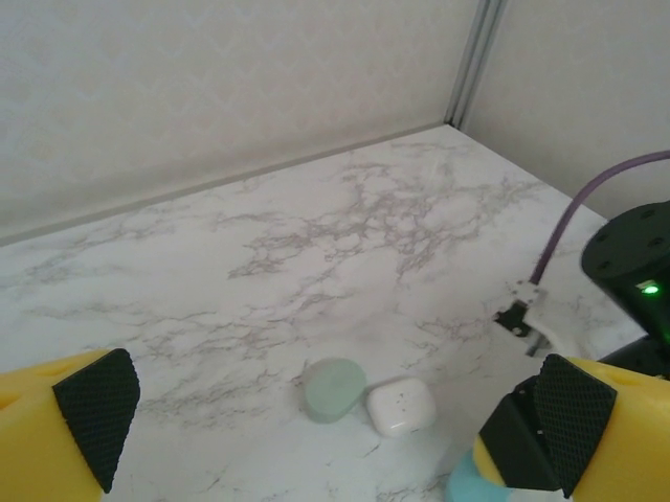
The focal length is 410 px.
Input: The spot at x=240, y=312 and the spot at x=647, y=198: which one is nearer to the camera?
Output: the spot at x=240, y=312
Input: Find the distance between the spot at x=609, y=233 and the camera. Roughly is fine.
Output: around 24 cm
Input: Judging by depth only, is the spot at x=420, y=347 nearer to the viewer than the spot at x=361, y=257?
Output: yes
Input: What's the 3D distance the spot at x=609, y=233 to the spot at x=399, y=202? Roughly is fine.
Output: around 38 cm
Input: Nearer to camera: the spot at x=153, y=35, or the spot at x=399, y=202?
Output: the spot at x=153, y=35
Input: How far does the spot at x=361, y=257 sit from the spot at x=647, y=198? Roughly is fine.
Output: around 50 cm
